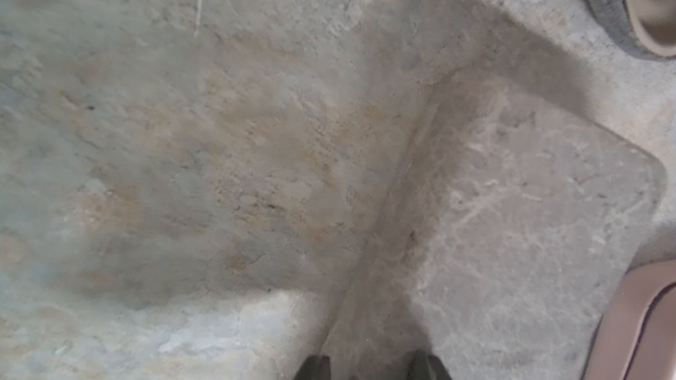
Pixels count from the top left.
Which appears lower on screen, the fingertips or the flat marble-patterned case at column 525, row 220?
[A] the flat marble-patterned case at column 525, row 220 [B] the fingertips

B

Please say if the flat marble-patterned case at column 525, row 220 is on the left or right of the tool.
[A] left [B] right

B

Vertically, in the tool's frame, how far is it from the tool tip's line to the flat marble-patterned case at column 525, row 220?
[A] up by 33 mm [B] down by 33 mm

A

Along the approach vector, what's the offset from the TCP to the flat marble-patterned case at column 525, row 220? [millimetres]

12 mm.

